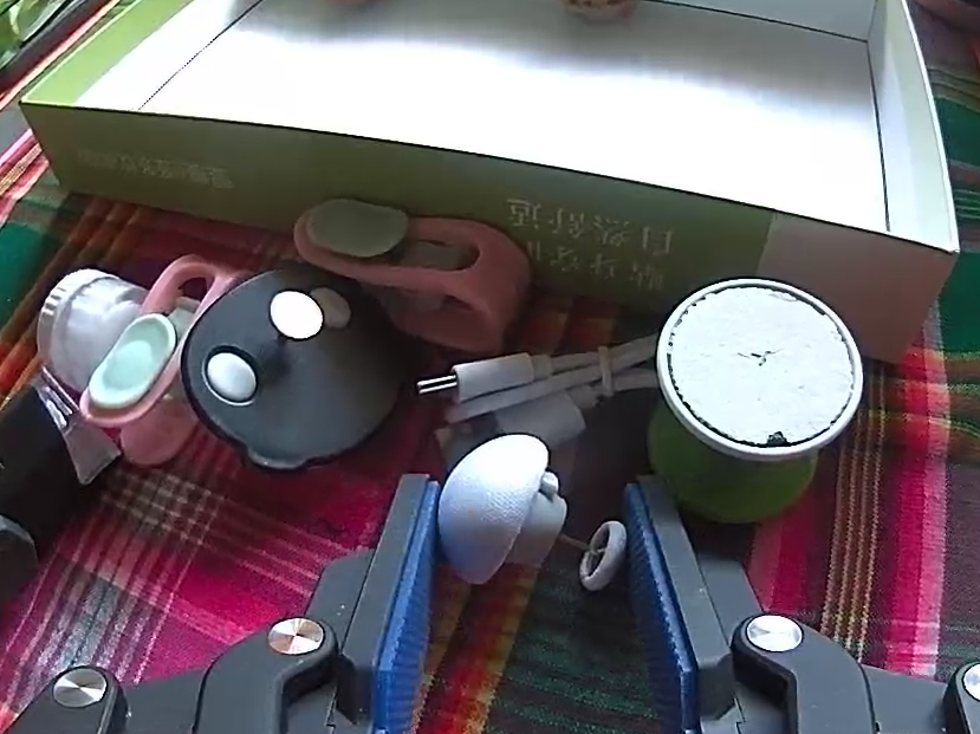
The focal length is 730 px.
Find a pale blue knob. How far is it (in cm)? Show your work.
Position in the image: (492, 504)
Endpoints: (477, 445), (514, 563)
Size in pixels = √((514 - 477)² + (563 - 445)²) = 124 px
True size ≈ 2.0 cm
Depth = focal length · true size / size in pixels = 730 · 2.0 / 124 = 11.8 cm
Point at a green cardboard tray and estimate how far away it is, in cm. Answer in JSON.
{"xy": [413, 196], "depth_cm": 14.9}
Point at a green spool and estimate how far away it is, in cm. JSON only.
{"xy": [750, 409], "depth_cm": 10.6}
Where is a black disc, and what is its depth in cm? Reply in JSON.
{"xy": [294, 380], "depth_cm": 13.1}
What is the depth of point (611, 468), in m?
0.14
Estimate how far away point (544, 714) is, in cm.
10.6
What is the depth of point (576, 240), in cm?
14.5
